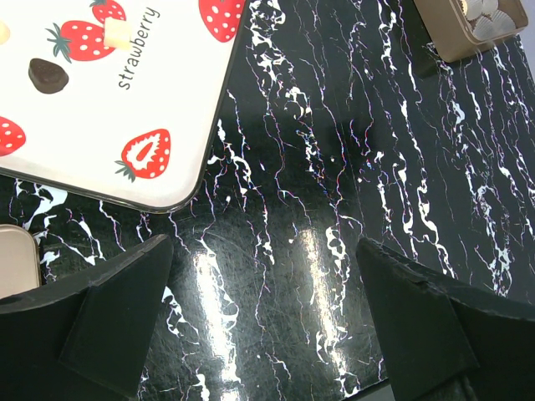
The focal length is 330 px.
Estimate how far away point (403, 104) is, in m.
0.51
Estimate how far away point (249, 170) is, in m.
0.39
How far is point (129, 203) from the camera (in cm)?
31.3
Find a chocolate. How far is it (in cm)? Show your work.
Location: (48, 78)
Opposite edges: (42, 92), (52, 62)
Size in the image = sqrt((52 - 42)**2 + (92 - 62)**2) = 32 px
Real size ~ 3.2 cm
Distance from the camera = focal length * real size / size in the image = 330 * 3.2 / 32 = 33.0 cm
